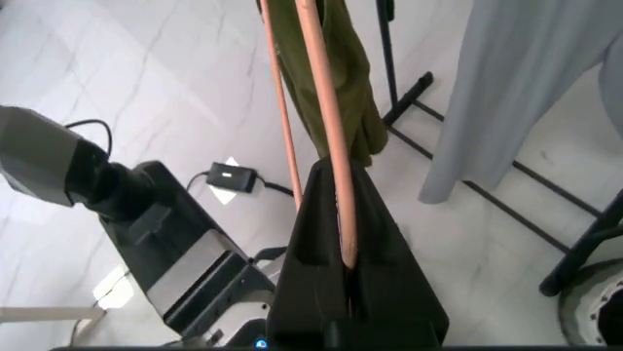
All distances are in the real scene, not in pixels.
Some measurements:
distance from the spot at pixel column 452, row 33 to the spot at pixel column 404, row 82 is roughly 0.9 feet
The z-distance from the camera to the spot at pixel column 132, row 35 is 6.5 feet.
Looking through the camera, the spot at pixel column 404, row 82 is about 4.1 feet away.
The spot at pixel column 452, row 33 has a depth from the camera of 4.1 feet.
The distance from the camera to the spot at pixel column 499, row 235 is 3.2 feet.
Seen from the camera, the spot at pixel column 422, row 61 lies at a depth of 4.1 feet.
